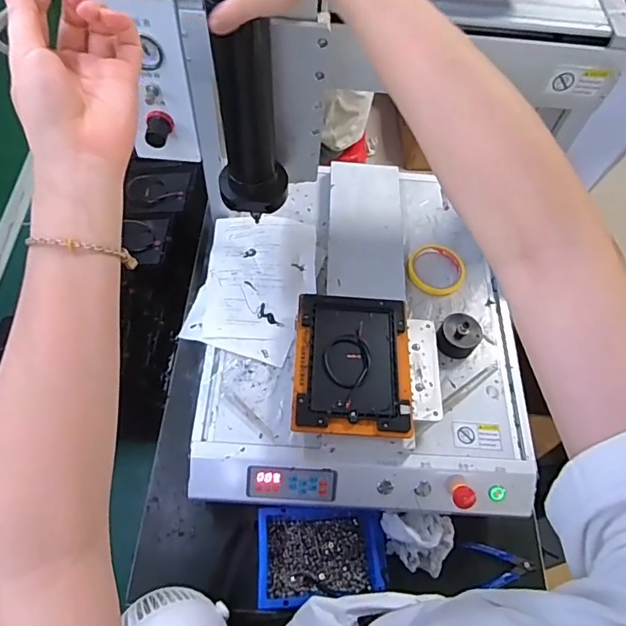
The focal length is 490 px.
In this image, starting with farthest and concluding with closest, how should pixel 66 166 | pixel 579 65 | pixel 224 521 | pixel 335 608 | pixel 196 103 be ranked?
1. pixel 224 521
2. pixel 196 103
3. pixel 579 65
4. pixel 335 608
5. pixel 66 166

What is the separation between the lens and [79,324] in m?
0.289

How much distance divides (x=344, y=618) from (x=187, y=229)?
2.323 ft

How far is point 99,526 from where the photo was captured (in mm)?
291

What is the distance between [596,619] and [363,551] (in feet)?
1.766

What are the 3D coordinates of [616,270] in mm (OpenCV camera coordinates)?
(167, -23, 273)

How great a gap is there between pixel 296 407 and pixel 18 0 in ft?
1.578

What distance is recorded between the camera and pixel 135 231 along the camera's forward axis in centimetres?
86.8

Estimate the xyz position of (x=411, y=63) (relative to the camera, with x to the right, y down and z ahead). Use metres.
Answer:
(0.060, -0.152, 0.301)

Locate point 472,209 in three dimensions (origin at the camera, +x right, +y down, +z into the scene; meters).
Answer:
(0.099, -0.064, 0.308)

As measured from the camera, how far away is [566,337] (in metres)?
0.259

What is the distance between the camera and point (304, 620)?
0.516 metres

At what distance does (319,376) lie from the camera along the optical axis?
649 mm

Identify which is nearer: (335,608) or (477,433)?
(335,608)

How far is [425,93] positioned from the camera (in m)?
0.298

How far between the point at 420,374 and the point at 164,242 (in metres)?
0.495

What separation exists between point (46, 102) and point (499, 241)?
27.8cm

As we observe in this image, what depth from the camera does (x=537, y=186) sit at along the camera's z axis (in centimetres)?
27.5

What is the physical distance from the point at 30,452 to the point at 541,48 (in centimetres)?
63.5

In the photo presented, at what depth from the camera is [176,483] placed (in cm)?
78.5

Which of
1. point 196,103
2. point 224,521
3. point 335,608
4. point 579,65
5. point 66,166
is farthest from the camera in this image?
point 224,521

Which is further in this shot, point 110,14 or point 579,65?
point 579,65

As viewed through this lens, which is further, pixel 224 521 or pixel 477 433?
pixel 224 521
